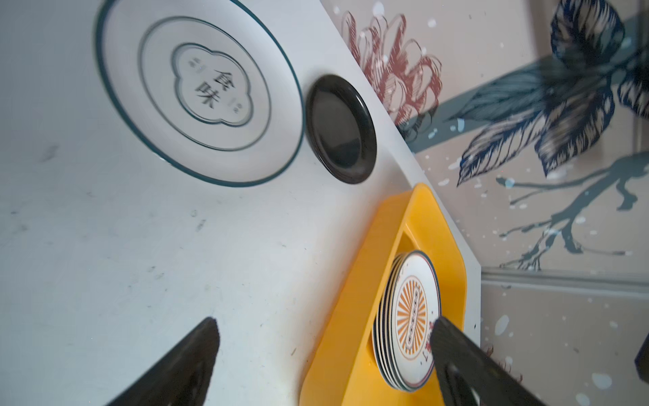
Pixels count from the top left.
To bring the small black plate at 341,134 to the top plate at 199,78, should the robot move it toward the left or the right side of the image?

Left.

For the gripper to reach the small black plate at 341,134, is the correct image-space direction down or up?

Up.

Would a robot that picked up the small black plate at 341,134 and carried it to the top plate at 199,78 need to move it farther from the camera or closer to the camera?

Closer.

